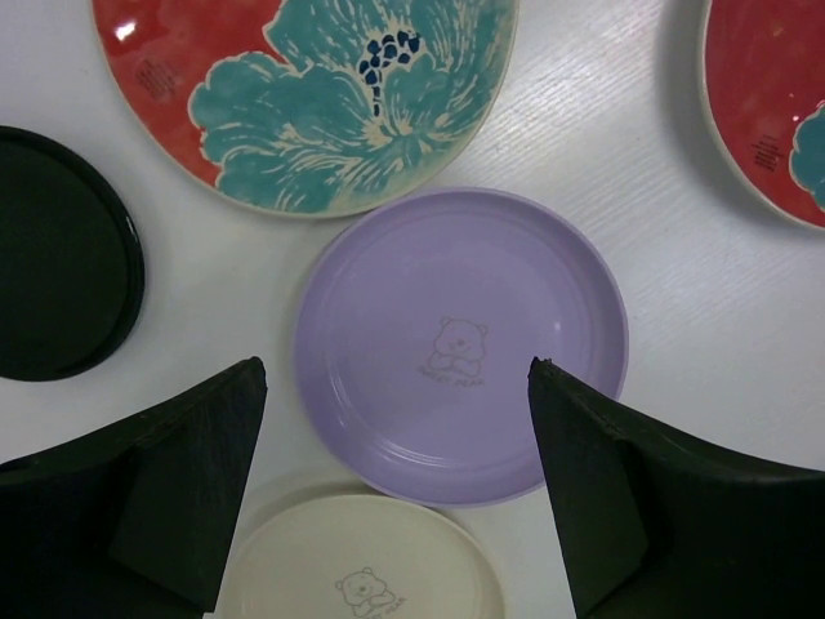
Increasing the gripper's distance from the round cream plate near <356, 555> requires a lateral move to the right.
In this photo, the way the small black plate near <72, 277> must go, left or right, to reach the lavender plate near <431, 306> is right.
In image terms, the vertical direction the round cream plate near <356, 555> must move to reach the small black plate near <72, 277> is up.
Vertical direction in the photo, the lavender plate near <431, 306> to the round cream plate near <356, 555>: down.
